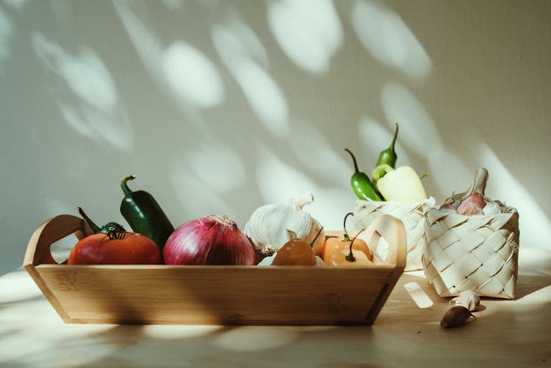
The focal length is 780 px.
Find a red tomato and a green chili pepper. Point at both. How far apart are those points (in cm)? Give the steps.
Red tomato: pixel (115, 250), depth ≈ 67.3 cm
Green chili pepper: pixel (145, 214), depth ≈ 79.8 cm
Difference across the image ≈ 2.7 cm
Depth difference = 79.8 − 67.3 = 12.5 cm
Distance = √(difference across the image² + depth difference²) = √(2.7² + 12.5²) = 12.8 cm
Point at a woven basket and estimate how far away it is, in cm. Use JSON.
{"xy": [472, 253], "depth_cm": 72.9}
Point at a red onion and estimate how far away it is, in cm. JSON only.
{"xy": [209, 243], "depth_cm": 68.9}
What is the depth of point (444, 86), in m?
1.030
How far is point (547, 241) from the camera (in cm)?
106.7
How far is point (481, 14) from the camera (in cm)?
102.2
